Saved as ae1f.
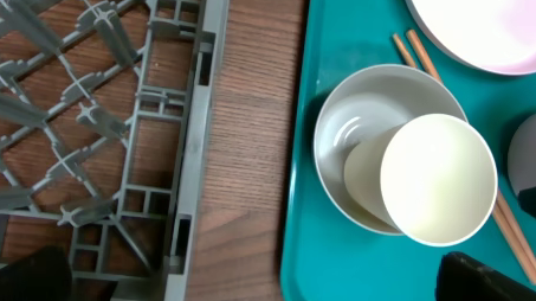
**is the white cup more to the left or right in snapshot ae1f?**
right

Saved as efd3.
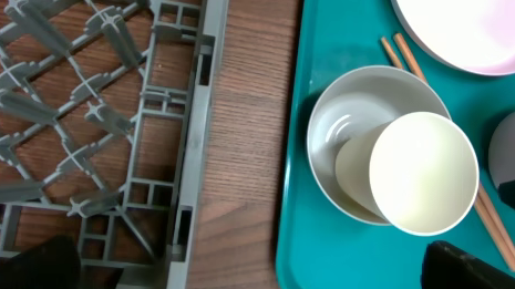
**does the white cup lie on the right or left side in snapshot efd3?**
right

